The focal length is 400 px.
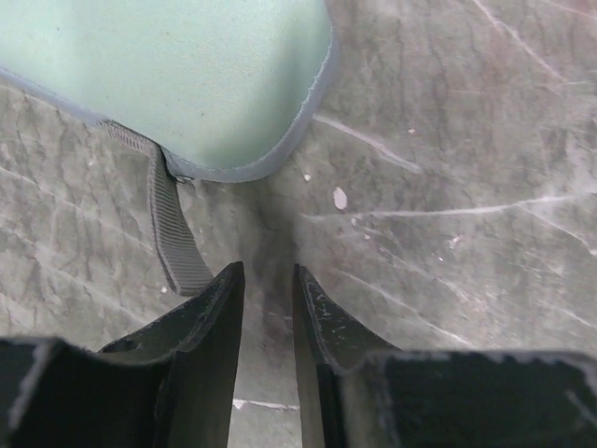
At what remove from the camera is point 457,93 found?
0.157 m

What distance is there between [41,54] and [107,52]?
0.022 metres

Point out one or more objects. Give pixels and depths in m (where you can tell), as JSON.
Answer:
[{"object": "desk", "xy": [495, 187], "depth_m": 0.155}, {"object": "grey strap", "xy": [170, 234]}]

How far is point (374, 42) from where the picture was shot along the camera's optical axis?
161mm

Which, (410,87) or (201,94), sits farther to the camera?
(410,87)

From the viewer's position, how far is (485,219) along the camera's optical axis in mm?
155

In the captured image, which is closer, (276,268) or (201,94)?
(201,94)

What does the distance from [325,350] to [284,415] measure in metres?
0.103

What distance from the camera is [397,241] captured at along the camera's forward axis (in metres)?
0.158

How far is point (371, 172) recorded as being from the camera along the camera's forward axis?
160 millimetres

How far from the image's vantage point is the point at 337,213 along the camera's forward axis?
161 mm

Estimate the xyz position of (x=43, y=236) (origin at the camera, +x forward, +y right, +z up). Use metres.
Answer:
(0.173, -0.113, -0.006)

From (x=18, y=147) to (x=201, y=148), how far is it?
113mm

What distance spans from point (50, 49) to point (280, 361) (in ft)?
0.436

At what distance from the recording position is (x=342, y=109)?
0.162 meters

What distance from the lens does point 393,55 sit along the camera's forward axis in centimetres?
16.0

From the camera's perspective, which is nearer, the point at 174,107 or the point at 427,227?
the point at 174,107

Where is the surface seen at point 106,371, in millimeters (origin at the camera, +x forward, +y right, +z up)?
(40, -20, -15)
